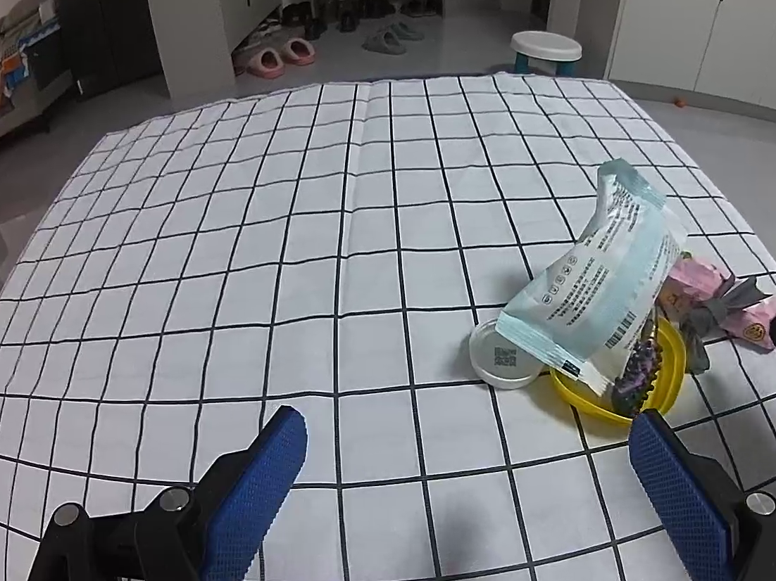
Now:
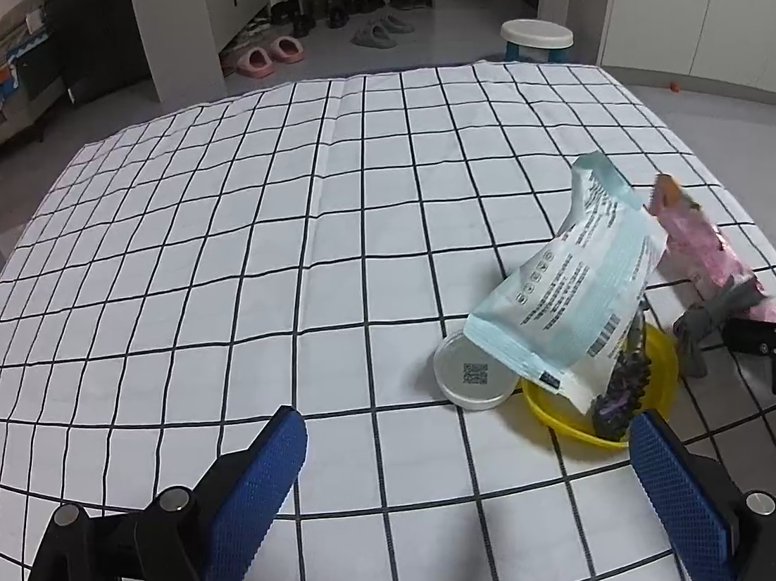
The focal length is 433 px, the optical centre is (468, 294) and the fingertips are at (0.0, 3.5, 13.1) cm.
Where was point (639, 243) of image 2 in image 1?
[657, 245]
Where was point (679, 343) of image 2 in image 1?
[685, 338]
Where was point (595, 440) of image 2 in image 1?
[614, 416]
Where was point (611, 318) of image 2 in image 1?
[628, 314]
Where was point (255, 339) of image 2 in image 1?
[295, 321]
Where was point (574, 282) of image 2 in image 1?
[594, 283]
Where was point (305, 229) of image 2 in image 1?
[341, 222]
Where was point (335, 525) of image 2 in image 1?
[374, 492]
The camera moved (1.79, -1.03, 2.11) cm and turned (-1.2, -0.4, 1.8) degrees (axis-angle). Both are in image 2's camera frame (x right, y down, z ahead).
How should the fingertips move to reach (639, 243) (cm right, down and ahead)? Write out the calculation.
Same point in image 1: (657, 245)
Lens distortion: too large to triangulate
Depth by eye ≈ 17.2 cm
Right of the camera ≈ 7.2 cm
Down from the camera ≈ -2.1 cm
From the fingertips = (right, down, depth) − fingertips = (7.2, -2.1, 17.2) − (0.0, 3.5, 13.1) = (7.2, -5.6, 4.1) cm
Would the fingertips close on that exact spot? no
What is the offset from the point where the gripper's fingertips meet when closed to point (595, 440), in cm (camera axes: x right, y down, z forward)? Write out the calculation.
Same point in image 1: (614, 416)
Lens distortion: small
With the camera's turn undone = (614, 416) rotated by (1.2, 0.4, -1.8) degrees = (620, 402)
Shift in y = 402 − 440 = -38 px
Pixels from centre = 402 − 294 = 108 px
Depth = (focal length × move down − pixels from centre × move ahead) ÷ shift = (433 × (-1.03) − 108 × 2.11) ÷ (-38) = (-445.99 − 227.88) ÷ (-38) = -673.87 ÷ (-38) = 17.7 cm
Right of the camera ≈ 5.6 cm
Down from the camera ≈ 6.5 cm
From the fingertips = (right, down, depth) − fingertips = (5.6, 6.5, 17.7) − (0.0, 3.5, 13.1) = (5.6, 3.0, 4.6) cm
Would the fingertips close on that exact spot? no
